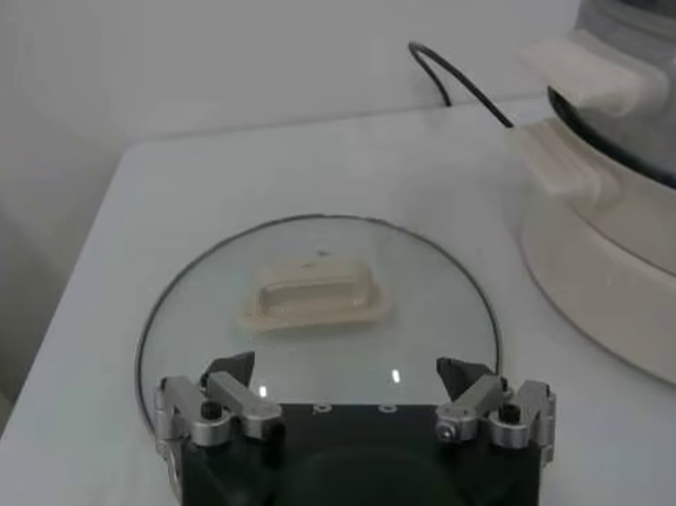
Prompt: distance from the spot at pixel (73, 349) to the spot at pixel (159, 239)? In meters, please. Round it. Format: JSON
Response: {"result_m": 0.13}

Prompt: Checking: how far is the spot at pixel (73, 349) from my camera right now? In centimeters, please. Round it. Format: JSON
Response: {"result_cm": 36}

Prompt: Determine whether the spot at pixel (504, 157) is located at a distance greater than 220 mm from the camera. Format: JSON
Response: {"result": true}

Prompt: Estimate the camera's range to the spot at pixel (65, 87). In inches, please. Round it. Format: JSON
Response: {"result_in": 21}

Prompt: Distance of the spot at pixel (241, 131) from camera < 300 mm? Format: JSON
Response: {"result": false}

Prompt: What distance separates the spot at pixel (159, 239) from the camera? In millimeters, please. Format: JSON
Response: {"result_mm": 449}

